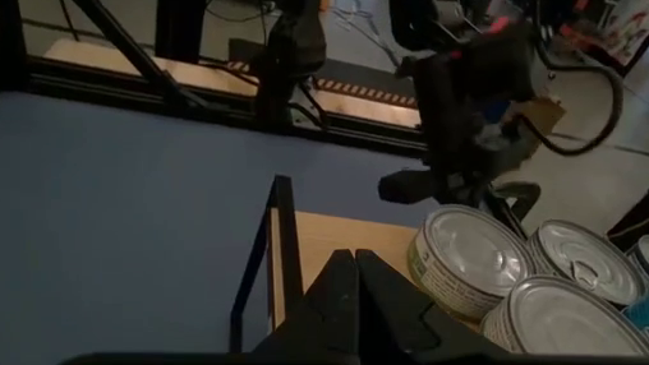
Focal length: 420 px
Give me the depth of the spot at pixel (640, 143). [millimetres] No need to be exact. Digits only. 3484
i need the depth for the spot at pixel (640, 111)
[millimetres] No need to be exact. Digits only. 4189
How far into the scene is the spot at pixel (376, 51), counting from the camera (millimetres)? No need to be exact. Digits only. 3419
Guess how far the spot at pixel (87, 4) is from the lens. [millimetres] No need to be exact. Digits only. 510
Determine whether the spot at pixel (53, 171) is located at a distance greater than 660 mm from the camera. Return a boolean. False
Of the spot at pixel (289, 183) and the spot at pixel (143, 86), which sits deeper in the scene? spot at pixel (143, 86)
